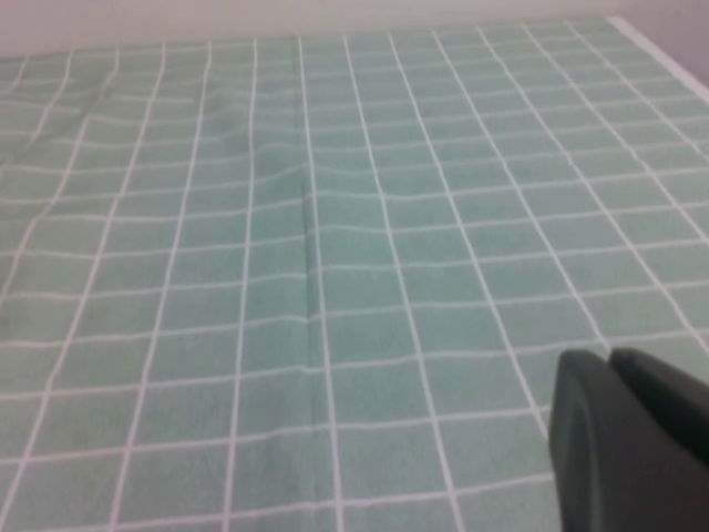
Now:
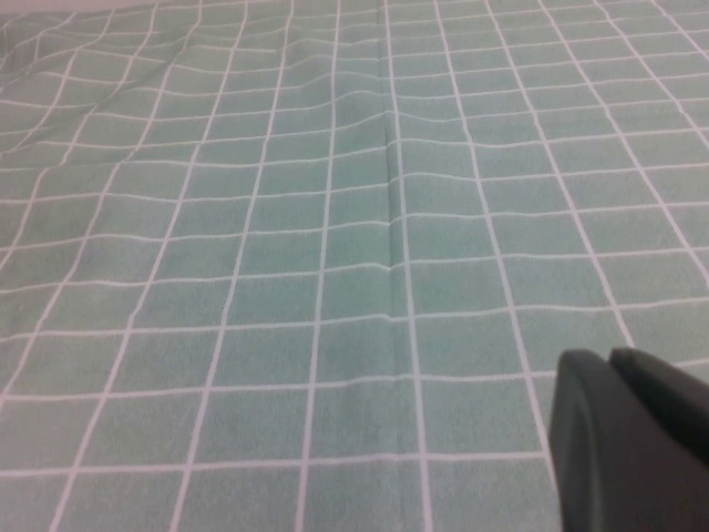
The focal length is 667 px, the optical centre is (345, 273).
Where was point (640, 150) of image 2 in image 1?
[534, 201]
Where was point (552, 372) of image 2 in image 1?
[456, 415]
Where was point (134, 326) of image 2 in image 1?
[53, 387]
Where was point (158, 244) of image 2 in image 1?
[77, 302]
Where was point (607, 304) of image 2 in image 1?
[504, 348]
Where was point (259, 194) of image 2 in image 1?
[179, 248]
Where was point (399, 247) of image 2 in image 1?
[315, 298]
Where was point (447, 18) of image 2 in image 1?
[358, 70]
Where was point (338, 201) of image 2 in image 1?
[257, 253]
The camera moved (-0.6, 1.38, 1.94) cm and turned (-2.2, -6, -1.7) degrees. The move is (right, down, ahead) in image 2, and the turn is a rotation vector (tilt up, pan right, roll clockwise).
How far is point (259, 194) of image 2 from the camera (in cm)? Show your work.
Match in image 1: (179, 248)
Lens distortion: small
Without the rotation = (179, 248) rotated by (2.2, 6, 1.7) degrees = (252, 219)
Shift in y = 219 - 194 = 25 px
Pixels from centre = 219 - 273 = -54 px
Depth = (focal length * move down - pixels from centre * move ahead) / shift = (667 * 1.38 - (-54) * 1.94) / 25 = (920.46 - (-104.76)) / 25 = 1025.22 / 25 = 41.0 cm
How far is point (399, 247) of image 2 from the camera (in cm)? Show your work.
Match in image 1: (315, 298)
Lens distortion: small
Without the rotation = (315, 298) rotated by (2.2, 6, 1.7) degrees = (385, 273)
Shift in y = 273 - 247 = 26 px
Pixels from centre = 273 - 273 = 0 px
Depth = (focal length * move down - pixels from centre * move ahead) / shift = (667 * 1.38 - 0 * 1.94) / 26 = (920.46 - 0) / 26 = 920.46 / 26 = 35.4 cm
